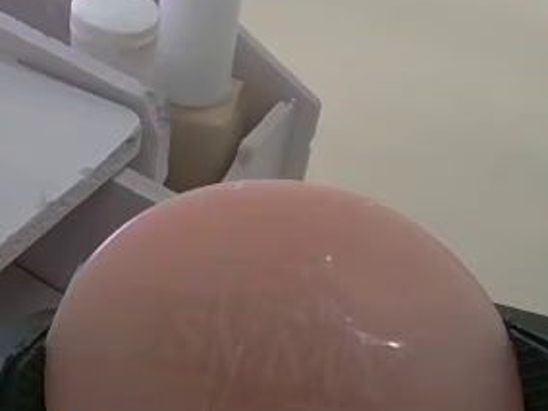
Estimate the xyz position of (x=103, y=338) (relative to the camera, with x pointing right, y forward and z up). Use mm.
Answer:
(-18, 78, -14)

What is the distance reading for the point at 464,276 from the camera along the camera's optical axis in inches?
3.47

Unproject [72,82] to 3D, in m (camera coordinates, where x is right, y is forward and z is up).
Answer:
(-0.042, 0.155, 0.025)

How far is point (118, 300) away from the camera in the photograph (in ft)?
0.264

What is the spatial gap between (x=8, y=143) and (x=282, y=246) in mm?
75

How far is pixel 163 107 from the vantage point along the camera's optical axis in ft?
0.509

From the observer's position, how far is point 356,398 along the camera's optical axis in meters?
0.077

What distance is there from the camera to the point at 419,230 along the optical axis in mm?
91

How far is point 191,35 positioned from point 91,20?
42 millimetres

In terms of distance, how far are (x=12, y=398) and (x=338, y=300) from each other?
0.035 m

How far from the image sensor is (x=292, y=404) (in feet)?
0.249

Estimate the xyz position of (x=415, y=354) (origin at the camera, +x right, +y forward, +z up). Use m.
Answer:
(0.014, 0.080, -0.015)

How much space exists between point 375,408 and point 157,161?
0.092 metres

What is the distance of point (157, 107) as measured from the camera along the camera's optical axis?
0.153 m

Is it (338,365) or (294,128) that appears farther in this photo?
(294,128)

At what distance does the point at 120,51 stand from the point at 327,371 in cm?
13.8

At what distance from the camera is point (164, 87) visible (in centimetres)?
23.2

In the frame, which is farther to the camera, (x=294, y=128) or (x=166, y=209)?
(x=294, y=128)

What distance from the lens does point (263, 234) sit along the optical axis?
0.086 m

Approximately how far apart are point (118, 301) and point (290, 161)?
0.199 meters
